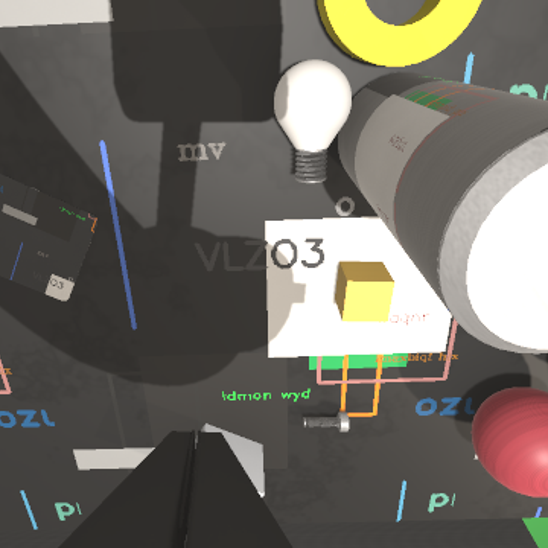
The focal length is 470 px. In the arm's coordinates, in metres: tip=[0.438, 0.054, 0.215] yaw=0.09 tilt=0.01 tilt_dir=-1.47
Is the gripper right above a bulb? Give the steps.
Bulb: at (312, 113)
Where the gripper would land: (221, 245)
Error right in the image ≈ 0.036 m
Error up in the image ≈ 0.069 m
Image right, in the arm's axes = (cos(yaw), sin(yaw)) = (cos(0.09), sin(0.09)) = (0.996, 0.090)
Image up, in the arm's axes = (-sin(yaw), cos(yaw)) = (-0.090, 0.996)
Move = error right × image right + error up × image up = 0.036 × (0.996, 0.090) + 0.069 × (-0.090, 0.996) = (0.030, 0.072) m
Target = tip + move = (0.438, 0.054) + (0.030, 0.072) = (0.468, 0.126) m
Length of the move = √(0.030² + 0.072²) = 0.078 m
Lined up (within 0.02 m)? 0.078 ≥ 0.02, so no
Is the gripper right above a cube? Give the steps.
Cube: at (364, 291)
Where the gripper would land: (221, 245)
Error right in the image ≈ 0.069 m
Error up in the image ≈ -0.012 m
Image right, in the arm's axes = (cos(yaw), sin(yaw)) = (cos(0.09), sin(0.09)) = (0.996, 0.090)
Image up, in the arm's axes = (-sin(yaw), cos(yaw)) = (-0.090, 0.996)
Move = error right × image right + error up × image up = 0.069 × (0.996, 0.090) + (-0.012) × (-0.090, 0.996) = (0.070, -0.006) m
Target = tip + move = (0.438, 0.054) + (0.070, -0.006) = (0.508, 0.048) m
Length of the move = √(0.070² + (-0.006)²) = 0.070 m
Lined up (within 0.02 m)? 0.070 ≥ 0.02, so no
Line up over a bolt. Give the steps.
Bolt: at (329, 422)
Where the gripper would land: (221, 245)
Error right in the image ≈ 0.065 m
Error up in the image ≈ -0.110 m
Image right, in the arm's axes = (cos(yaw), sin(yaw)) = (cos(0.09), sin(0.09)) = (0.996, 0.090)
Image up, in the arm's axes = (-sin(yaw), cos(yaw)) = (-0.090, 0.996)
Move = error right × image right + error up × image up = 0.065 × (0.996, 0.090) + (-0.110) × (-0.090, 0.996) = (0.075, -0.104) m
Target = tip + move = (0.438, 0.054) + (0.075, -0.104) = (0.513, -0.050) m
Length of the move = √(0.075² + (-0.104)²) = 0.128 m
Lined up before the move (within 0.02 m)? 0.128 ≥ 0.02, so no
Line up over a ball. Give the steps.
Ball: at (532, 442)
Where the gripper would land: (221, 245)
Error right in the image ≈ 0.157 m
Error up in the image ≈ -0.082 m
Image right, in the arm's axes = (cos(yaw), sin(yaw)) = (cos(0.09), sin(0.09)) = (0.996, 0.090)
Image up, in the arm's axes = (-sin(yaw), cos(yaw)) = (-0.090, 0.996)
Move = error right × image right + error up × image up = 0.157 × (0.996, 0.090) + (-0.082) × (-0.090, 0.996) = (0.164, -0.068) m
Target = tip + move = (0.438, 0.054) + (0.164, -0.068) = (0.602, -0.014) m
Length of the move = √(0.164² + (-0.068)²) = 0.178 m
Lined up before the move (within 0.02 m)? 0.178 ≥ 0.02, so no
